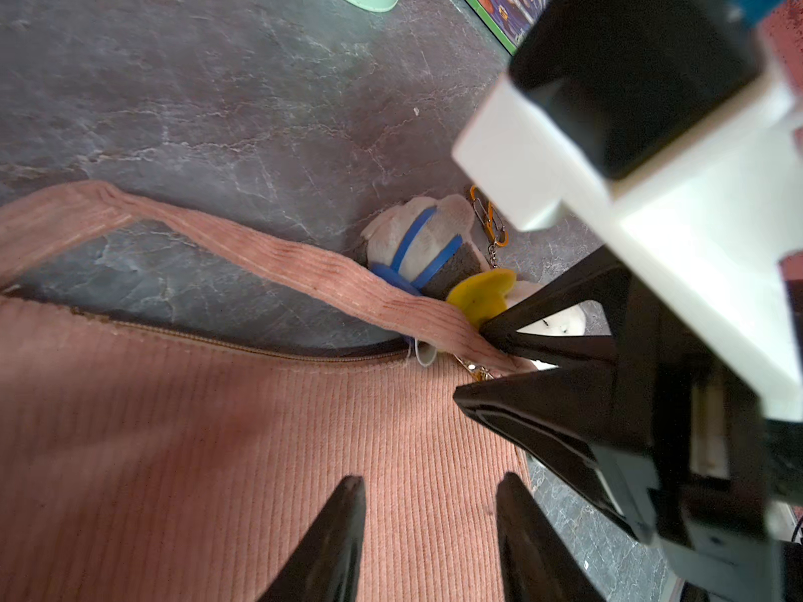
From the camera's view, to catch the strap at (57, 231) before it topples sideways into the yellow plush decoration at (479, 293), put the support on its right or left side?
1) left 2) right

2

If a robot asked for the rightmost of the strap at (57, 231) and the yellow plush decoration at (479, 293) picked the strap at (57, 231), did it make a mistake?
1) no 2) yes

2

